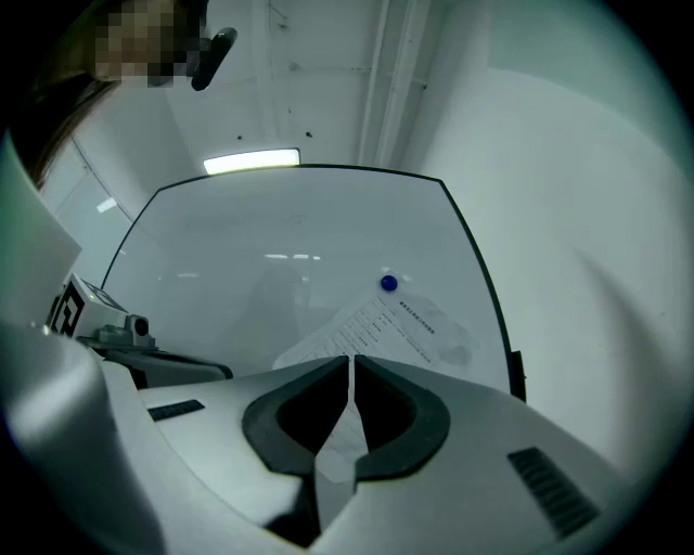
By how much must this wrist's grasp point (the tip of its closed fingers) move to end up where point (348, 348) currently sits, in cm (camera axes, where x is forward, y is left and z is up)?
(13.1, -0.7, -5.9)

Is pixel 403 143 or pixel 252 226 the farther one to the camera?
pixel 403 143

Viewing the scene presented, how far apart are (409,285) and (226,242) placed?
0.401 m

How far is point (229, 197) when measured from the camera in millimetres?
388

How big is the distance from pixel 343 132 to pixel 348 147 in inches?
8.81

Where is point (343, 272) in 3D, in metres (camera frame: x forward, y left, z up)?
(0.299, 0.010, 0.005)

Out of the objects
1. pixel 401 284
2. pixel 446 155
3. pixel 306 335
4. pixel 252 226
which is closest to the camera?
pixel 306 335

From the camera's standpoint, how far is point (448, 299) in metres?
0.285

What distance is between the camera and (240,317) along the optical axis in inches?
9.63

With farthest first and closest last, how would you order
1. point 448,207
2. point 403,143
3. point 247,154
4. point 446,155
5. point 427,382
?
1. point 403,143
2. point 247,154
3. point 446,155
4. point 448,207
5. point 427,382

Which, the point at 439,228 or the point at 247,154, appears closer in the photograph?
the point at 439,228

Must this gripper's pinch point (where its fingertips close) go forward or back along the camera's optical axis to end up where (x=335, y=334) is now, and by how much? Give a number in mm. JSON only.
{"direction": "forward", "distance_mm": 140}

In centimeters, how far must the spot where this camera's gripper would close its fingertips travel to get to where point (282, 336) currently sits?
16.9

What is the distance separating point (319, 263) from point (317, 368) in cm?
23.9

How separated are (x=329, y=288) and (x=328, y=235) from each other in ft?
0.399

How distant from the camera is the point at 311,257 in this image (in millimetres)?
310

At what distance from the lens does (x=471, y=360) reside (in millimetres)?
227

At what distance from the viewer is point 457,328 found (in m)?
0.240

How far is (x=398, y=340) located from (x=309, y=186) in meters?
0.435

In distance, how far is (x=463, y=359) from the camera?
0.733 feet

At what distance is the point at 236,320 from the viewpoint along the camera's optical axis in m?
0.241

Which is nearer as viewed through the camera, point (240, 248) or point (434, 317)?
point (434, 317)

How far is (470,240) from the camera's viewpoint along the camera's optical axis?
14.52 inches

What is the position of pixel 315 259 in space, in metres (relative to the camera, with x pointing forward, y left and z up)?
(0.309, 0.065, 0.030)

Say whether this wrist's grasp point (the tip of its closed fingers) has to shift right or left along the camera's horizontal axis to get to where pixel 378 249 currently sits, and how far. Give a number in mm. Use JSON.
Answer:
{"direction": "right", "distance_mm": 69}

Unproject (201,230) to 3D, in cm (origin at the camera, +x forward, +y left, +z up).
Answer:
(32.9, 38.0, 11.6)

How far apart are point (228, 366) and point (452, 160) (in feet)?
5.329
